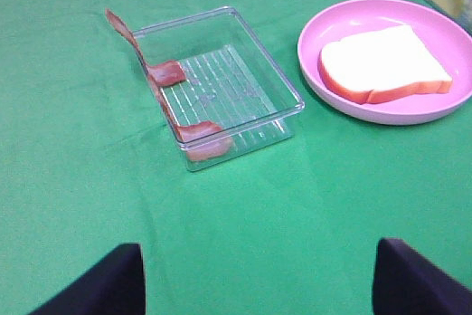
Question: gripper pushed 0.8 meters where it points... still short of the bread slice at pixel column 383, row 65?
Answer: Nope.

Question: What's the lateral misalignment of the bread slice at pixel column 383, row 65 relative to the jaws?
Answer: 0.150 meters right.

